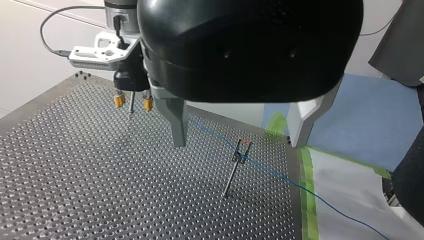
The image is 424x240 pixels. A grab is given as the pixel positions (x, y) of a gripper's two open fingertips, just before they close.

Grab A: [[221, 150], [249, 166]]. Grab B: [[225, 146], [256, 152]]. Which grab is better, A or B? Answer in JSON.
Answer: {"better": "B", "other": "misses"}

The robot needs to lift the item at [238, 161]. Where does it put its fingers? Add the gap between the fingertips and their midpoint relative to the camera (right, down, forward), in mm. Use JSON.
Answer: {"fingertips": [[231, 145], [252, 154]], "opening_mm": 50, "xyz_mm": [61, 46, 690]}

